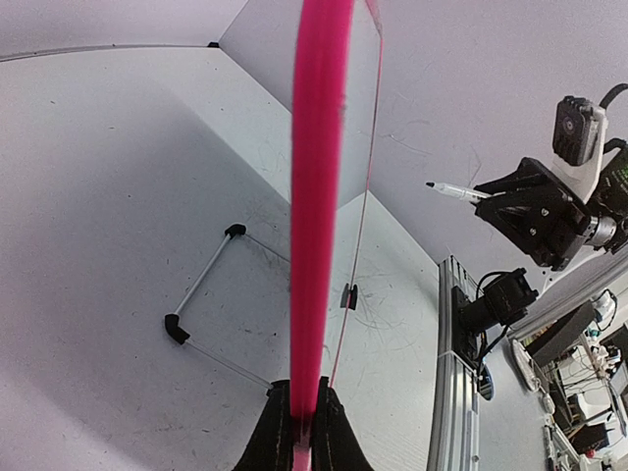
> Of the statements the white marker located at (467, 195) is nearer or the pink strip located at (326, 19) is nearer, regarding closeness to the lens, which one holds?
The pink strip is nearer
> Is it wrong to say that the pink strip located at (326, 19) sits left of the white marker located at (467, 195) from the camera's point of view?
No
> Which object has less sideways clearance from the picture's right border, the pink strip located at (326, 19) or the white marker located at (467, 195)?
The white marker
